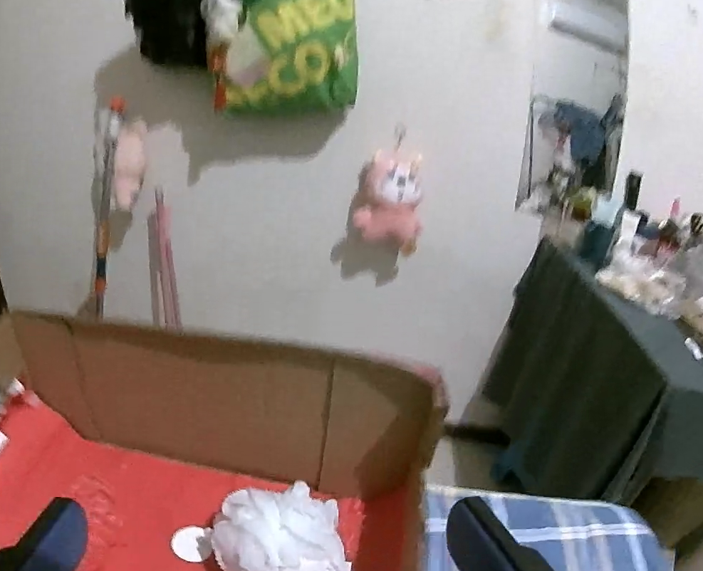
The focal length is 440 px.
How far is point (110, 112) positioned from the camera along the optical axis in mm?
959

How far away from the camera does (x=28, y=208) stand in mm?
1167

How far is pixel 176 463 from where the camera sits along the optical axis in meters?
0.329

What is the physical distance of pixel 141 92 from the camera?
1025mm

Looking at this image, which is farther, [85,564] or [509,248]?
[509,248]

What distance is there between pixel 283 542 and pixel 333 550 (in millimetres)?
33

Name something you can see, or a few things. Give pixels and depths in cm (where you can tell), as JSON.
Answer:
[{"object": "dark-clothed table", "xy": [642, 381]}, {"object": "box", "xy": [236, 381], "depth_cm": 29.3}, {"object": "green bag", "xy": [297, 53], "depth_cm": 84.8}, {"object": "white puff", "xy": [283, 545], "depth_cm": 21.6}]

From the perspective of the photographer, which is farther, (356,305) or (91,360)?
(356,305)

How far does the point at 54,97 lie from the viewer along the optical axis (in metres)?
1.021

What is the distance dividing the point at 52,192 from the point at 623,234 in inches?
64.39

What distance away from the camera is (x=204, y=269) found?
1.236 m

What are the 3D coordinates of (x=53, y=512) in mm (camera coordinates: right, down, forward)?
(-68, 51, 73)

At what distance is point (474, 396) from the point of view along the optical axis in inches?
53.82

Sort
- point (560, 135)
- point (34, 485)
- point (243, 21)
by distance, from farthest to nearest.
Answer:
point (560, 135), point (243, 21), point (34, 485)

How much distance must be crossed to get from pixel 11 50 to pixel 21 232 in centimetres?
66.1

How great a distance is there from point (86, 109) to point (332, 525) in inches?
50.73

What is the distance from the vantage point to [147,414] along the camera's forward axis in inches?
12.43

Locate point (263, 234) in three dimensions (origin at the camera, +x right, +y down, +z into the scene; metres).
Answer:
(-0.236, -0.144, 1.187)
